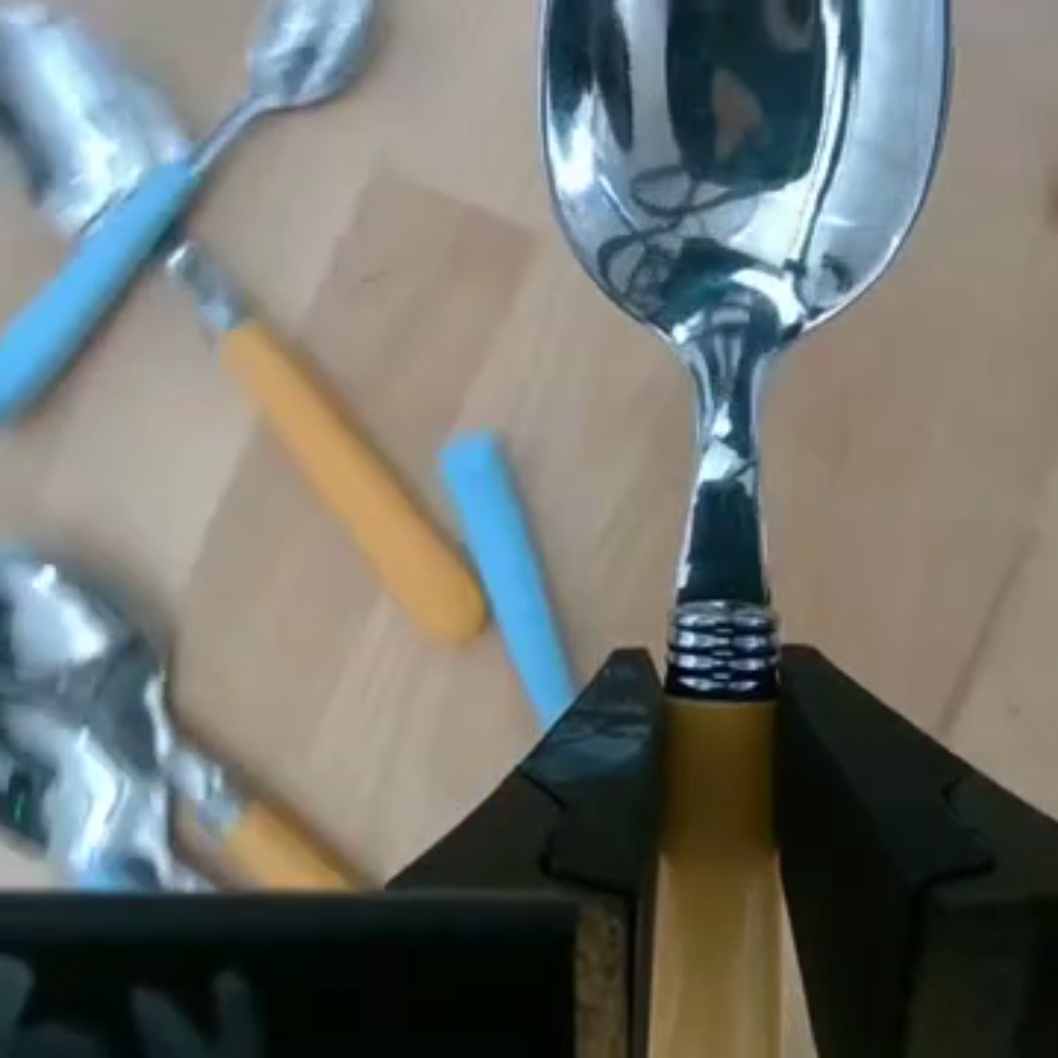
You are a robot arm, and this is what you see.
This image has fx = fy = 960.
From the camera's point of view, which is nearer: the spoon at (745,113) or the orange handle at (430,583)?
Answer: The closer one is the spoon.
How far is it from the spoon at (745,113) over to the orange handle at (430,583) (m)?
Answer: Best guess: 0.160 m.
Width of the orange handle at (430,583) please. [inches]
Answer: Somewhere near 0.7 in.
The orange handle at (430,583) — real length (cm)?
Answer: 9.8 cm end to end.
